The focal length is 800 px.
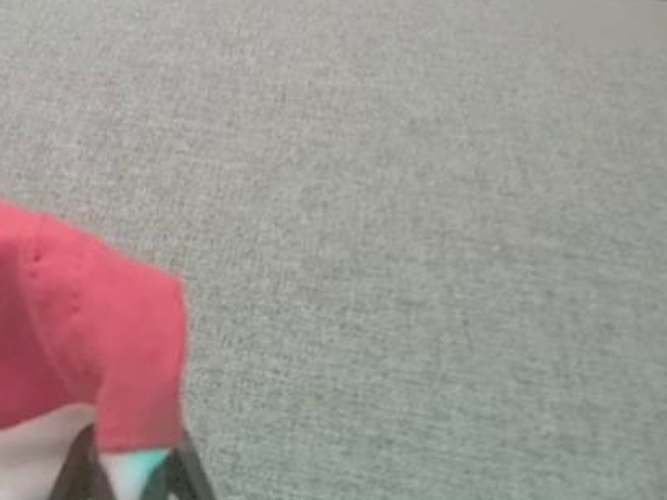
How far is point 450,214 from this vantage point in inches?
7.60

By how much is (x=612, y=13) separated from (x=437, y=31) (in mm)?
69

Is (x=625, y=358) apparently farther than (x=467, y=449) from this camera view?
Yes

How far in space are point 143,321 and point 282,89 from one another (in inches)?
5.78

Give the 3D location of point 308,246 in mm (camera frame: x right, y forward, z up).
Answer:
(-6, 176, 1)

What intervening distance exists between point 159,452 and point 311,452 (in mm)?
52

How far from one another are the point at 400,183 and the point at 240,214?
4.0cm

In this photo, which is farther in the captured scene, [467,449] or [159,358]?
[467,449]

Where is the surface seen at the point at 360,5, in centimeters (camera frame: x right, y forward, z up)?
(0.7, 29.6, 8.1)

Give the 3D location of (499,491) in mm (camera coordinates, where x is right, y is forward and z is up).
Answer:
(27, 136, -39)

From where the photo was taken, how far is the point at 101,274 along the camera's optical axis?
0.09m

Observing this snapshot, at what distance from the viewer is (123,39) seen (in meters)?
0.25

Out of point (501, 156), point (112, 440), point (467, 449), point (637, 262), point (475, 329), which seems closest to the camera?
point (112, 440)

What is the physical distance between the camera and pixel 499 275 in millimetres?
179

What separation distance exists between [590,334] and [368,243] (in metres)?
0.05

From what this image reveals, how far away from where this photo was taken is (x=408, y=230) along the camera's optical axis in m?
0.19

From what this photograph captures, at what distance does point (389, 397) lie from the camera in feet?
0.48

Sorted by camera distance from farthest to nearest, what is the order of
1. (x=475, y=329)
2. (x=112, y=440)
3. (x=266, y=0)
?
1. (x=266, y=0)
2. (x=475, y=329)
3. (x=112, y=440)

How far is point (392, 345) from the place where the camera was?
6.19 inches

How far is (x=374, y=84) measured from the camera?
0.24 meters

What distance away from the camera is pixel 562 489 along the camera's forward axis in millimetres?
139

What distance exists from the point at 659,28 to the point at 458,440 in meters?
0.21

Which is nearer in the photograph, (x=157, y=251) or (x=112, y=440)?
(x=112, y=440)
